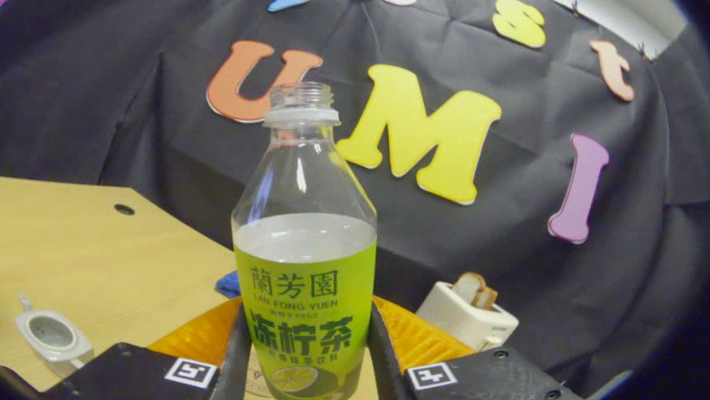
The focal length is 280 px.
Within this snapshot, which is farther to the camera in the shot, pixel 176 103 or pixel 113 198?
pixel 176 103

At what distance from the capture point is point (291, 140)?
101 mm

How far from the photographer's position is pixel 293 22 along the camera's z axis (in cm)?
73.3

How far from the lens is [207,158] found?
66.0cm

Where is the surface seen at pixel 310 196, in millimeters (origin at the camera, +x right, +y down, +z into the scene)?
(-16, -1, 99)

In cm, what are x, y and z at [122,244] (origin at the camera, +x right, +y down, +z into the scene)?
(-43.9, 11.3, 38.9)

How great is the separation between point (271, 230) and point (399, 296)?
57.6 centimetres

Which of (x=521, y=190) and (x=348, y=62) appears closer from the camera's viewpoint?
(x=521, y=190)

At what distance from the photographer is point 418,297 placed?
59.1 centimetres

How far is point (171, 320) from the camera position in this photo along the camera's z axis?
28.7cm

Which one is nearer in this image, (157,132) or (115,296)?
(115,296)

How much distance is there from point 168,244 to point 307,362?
559mm

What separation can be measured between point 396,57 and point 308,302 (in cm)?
75.0

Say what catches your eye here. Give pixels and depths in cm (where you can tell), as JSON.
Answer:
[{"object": "water bottle", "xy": [304, 266]}, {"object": "teapot", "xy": [53, 336]}, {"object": "counter", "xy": [90, 247], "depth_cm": 31.0}]

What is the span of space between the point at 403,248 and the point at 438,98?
414 millimetres

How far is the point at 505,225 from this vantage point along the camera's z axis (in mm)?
559

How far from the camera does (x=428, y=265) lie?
22.82 inches

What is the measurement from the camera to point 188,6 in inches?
25.90
